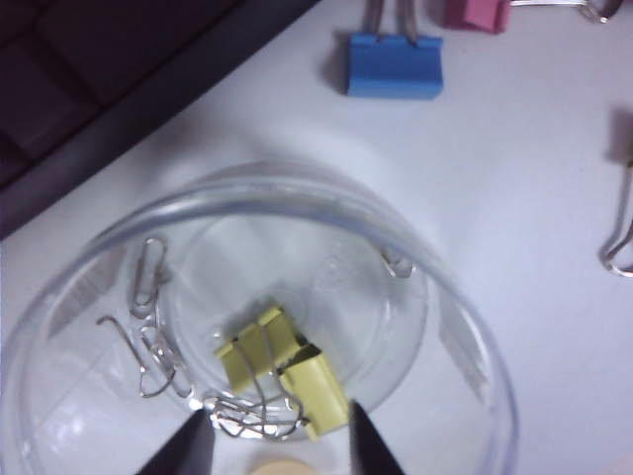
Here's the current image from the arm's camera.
Horizontal centring requires the pink clip @ [477, 15] to move toward the left.
The gripper lines up with the blue clip @ [395, 66] by moving to the right.
